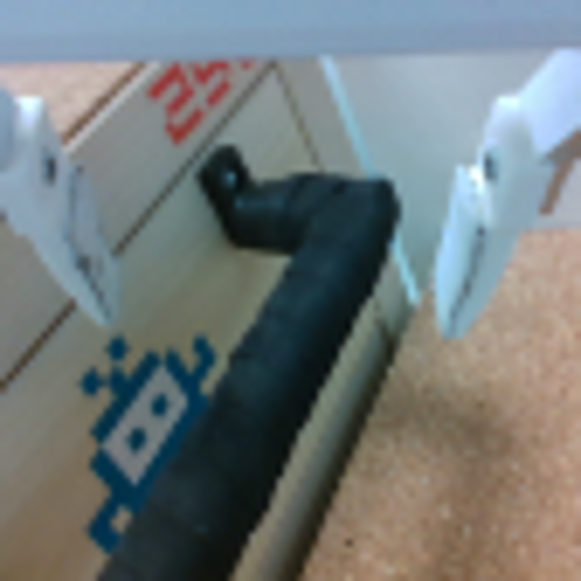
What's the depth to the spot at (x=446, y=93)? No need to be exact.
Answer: Approximately 44cm
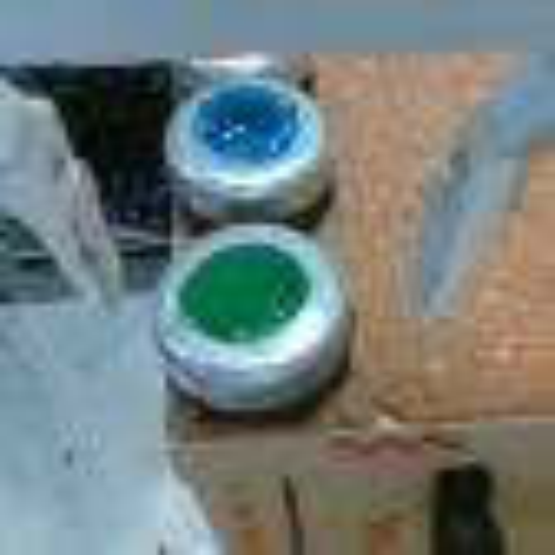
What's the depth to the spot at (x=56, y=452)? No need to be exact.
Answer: Approximately 71cm
